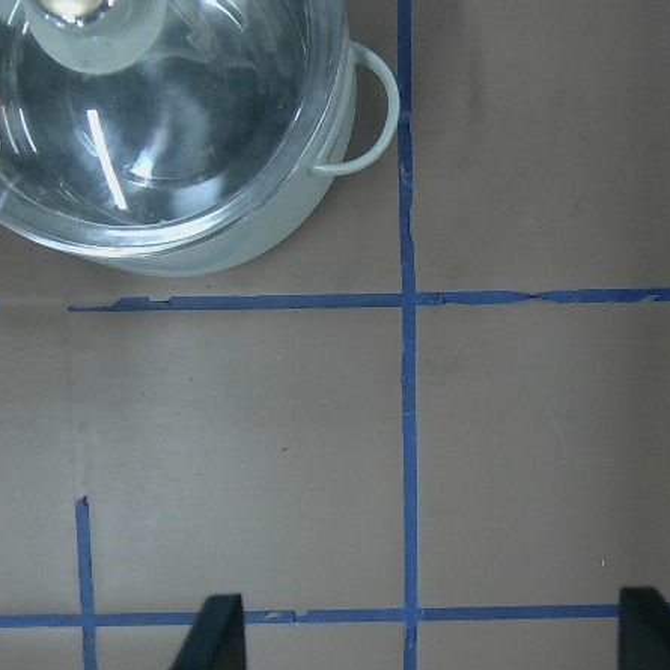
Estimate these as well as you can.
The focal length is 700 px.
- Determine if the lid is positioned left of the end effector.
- yep
